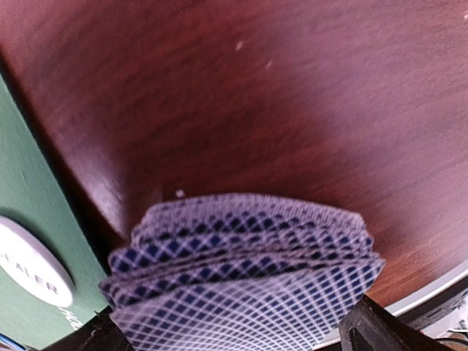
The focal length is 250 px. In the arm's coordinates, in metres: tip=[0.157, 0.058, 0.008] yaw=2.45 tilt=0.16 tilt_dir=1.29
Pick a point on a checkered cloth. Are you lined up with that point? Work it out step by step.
Checkered cloth: at (231, 272)
Where the gripper would land: (240, 299)
Offset right in the picture ≈ -0.003 m
Offset up in the picture ≈ 0.048 m
Picture right, in the arm's axes = (cos(yaw), sin(yaw)) = (cos(2.45), sin(2.45)) = (-0.770, 0.638)
Picture up, in the arm's axes = (-sin(yaw), cos(yaw)) = (-0.638, -0.770)
Move = offset right * picture right + offset up * picture up = -0.003 * (-0.770, 0.638) + 0.048 * (-0.638, -0.770) = (-0.028, -0.039) m
New position = tip + move = (0.157, 0.058) + (-0.028, -0.039) = (0.129, 0.019) m
Length of the move = sqrt((-0.028)^2 + (-0.039)^2) = 0.048 m
Lined up (within 0.02 m)? 0.048 >= 0.02, so no
